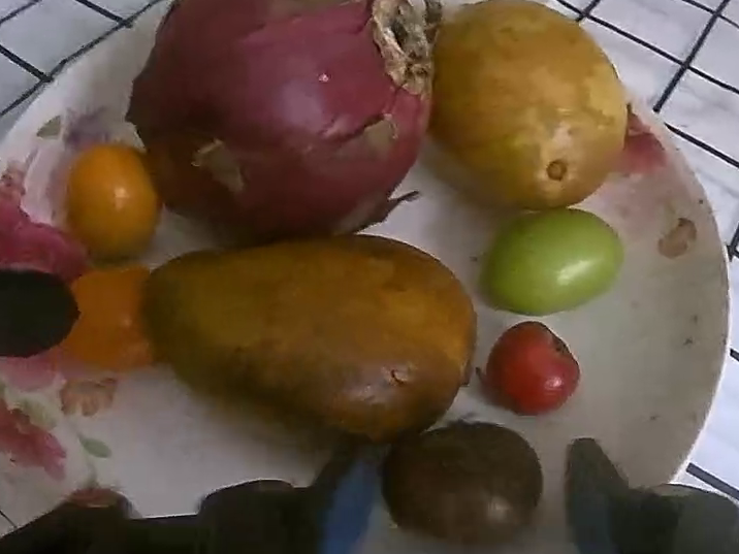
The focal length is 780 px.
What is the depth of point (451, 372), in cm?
16.7
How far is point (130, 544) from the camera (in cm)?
7.8
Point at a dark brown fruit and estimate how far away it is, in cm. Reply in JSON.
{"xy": [463, 482], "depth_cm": 15.6}
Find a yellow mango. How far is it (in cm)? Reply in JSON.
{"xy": [525, 104], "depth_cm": 19.0}
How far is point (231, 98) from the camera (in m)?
0.16
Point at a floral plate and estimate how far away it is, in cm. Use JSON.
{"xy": [687, 263], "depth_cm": 20.3}
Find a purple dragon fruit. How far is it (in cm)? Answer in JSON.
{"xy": [284, 97], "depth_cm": 16.2}
